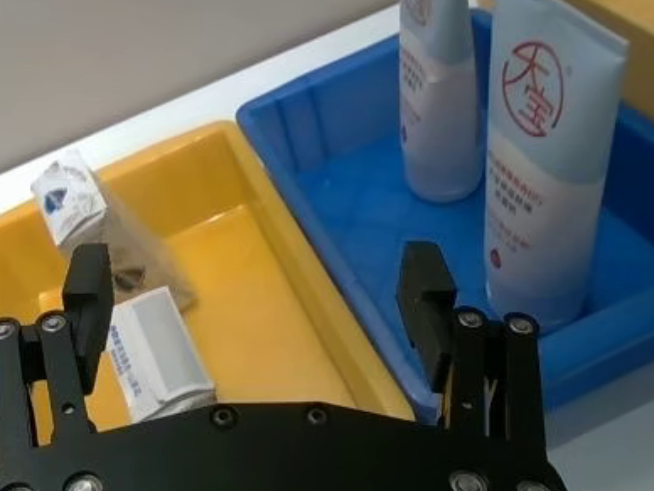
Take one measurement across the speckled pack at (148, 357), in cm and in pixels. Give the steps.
Real size: about 3.4 cm
Endpoints: (115, 369), (192, 343)
Size in pixels = sqrt((192 - 115)^2 + (369 - 343)^2) = 81 px
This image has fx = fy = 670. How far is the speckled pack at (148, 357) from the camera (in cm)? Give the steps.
Depth = focal length * real size / size in pixels = 670 * 3.4 / 81 = 28.1 cm
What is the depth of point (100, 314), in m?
0.16
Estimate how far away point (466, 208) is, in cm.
41.8
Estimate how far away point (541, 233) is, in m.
0.29
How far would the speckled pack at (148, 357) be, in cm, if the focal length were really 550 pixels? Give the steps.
Depth = focal length * real size / size in pixels = 550 * 3.4 / 81 = 23.1 cm
